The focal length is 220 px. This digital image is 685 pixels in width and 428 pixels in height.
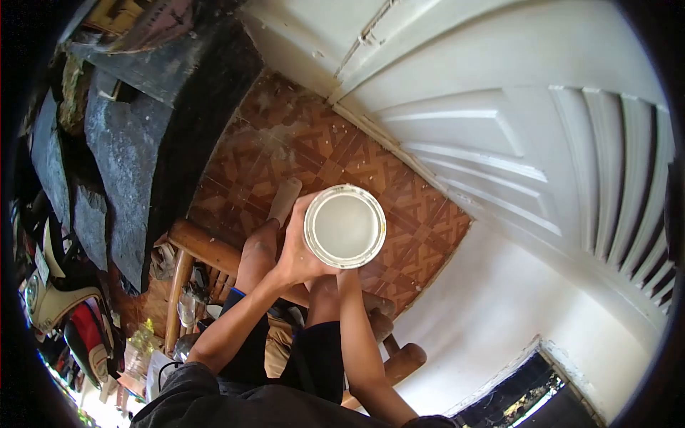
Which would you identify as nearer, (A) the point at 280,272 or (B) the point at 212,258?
(A) the point at 280,272

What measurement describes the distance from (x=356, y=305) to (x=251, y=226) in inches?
25.67

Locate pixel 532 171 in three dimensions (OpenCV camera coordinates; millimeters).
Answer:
(339, -74, 290)

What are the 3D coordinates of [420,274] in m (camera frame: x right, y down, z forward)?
(0.444, 0.377, 1.243)

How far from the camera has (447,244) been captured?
3.947 ft

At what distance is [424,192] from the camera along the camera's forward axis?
3.472 ft

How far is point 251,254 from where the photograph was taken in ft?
1.59

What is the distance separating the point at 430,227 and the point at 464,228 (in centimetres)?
27.2

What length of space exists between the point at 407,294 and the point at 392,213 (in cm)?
56.8

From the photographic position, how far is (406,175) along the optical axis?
3.302 ft

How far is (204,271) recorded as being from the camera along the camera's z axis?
0.66 meters

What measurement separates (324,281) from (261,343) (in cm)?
25.1

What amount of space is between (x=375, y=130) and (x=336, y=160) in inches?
8.39

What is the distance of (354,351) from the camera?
0.38 m

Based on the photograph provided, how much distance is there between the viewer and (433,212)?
1.11m

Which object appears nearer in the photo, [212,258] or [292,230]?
[292,230]

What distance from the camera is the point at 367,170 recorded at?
38.08 inches

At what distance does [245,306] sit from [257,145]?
0.70 metres

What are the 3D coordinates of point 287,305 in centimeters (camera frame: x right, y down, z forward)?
(-24.0, 37.0, 79.7)

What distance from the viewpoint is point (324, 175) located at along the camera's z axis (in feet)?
3.07
